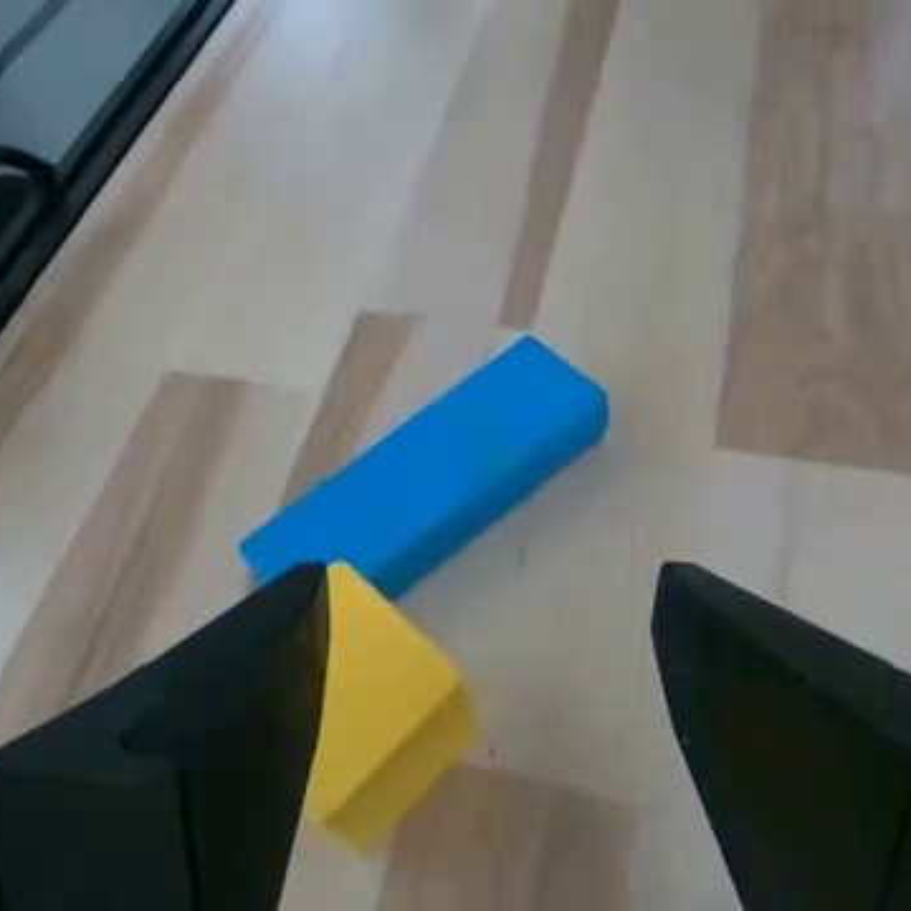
Input: What horizontal-and-vertical displacement aligns the gripper with the yellow cube block at x=398, y=707? Don't use digits.
Output: Left: one centimetre / down: two centimetres
Input: How far must the fingertips go to be at the small blue block at x=461, y=464? Don't use digits.
Output: Five centimetres
